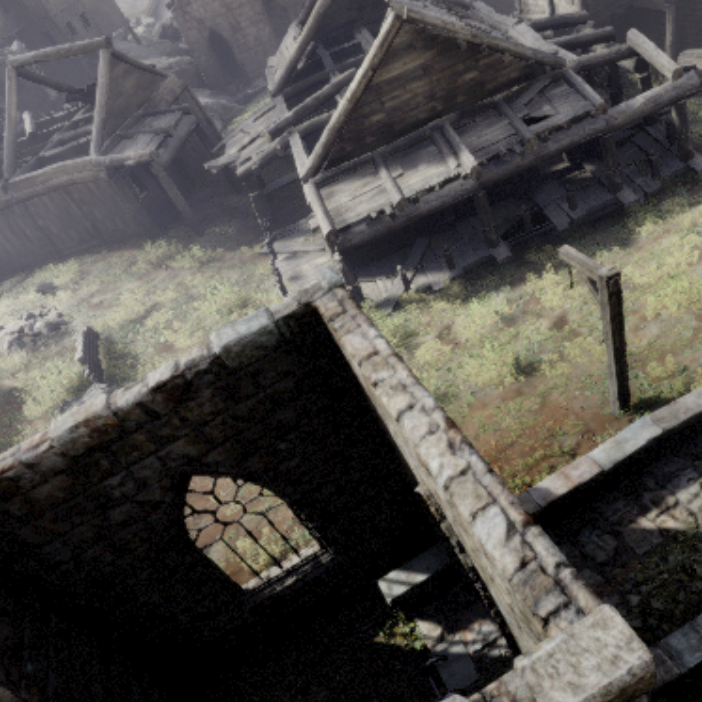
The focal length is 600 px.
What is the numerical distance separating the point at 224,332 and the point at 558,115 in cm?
1429

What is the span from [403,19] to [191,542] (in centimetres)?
1506

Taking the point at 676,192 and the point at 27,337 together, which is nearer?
the point at 676,192

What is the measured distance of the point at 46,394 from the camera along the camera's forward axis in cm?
1884

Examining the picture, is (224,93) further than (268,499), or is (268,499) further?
(224,93)

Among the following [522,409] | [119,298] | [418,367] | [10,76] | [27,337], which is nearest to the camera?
[522,409]

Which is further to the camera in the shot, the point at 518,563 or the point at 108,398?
the point at 108,398

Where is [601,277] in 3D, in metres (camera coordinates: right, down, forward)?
(4.21, -1.19, 9.89)

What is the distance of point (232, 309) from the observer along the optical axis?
21.3 m

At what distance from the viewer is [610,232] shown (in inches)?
718

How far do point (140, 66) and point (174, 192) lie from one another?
7.57 meters

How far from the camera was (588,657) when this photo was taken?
3268 mm

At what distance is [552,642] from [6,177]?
30.5 metres

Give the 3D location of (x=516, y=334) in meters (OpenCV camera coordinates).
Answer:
(4.40, -0.38, 15.62)

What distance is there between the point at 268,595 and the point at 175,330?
13.1m

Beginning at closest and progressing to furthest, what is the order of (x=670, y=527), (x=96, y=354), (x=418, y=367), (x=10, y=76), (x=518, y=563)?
1. (x=518, y=563)
2. (x=670, y=527)
3. (x=418, y=367)
4. (x=96, y=354)
5. (x=10, y=76)

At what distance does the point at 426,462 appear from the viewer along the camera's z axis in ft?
16.6

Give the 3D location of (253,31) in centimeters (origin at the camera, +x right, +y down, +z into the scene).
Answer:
(-648, -2219, 4767)

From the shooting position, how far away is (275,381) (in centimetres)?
804

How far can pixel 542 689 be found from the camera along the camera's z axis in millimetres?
3236

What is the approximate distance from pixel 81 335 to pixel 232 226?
941 centimetres

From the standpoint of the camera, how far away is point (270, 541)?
12.5 metres

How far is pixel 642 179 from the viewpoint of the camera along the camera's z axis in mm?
19060
